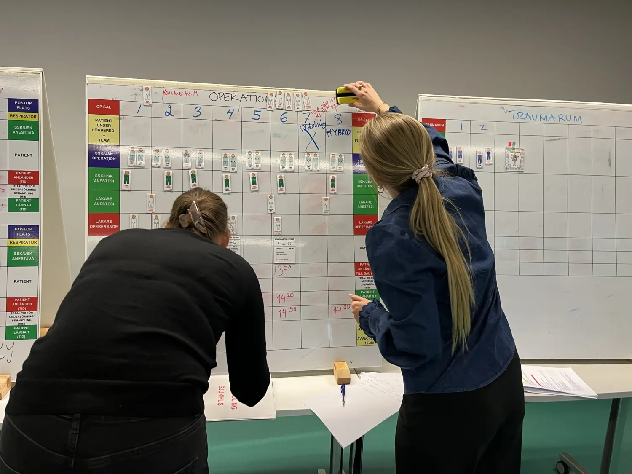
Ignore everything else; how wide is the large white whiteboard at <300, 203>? 0.94 m.
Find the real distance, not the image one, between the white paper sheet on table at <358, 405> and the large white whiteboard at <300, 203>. 0.64 m.
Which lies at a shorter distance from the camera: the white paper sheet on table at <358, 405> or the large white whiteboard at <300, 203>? The white paper sheet on table.
